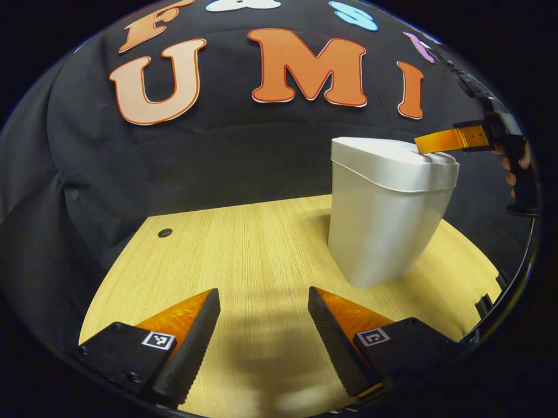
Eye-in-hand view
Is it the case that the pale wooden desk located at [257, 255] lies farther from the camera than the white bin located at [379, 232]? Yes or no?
Yes
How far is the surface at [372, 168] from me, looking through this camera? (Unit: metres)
0.211 metres
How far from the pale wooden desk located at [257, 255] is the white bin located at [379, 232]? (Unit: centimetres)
26.1 centimetres
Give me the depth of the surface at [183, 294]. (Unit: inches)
11.1 inches
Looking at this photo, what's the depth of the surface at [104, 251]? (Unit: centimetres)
39.7 centimetres
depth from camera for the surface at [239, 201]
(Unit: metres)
0.569 metres
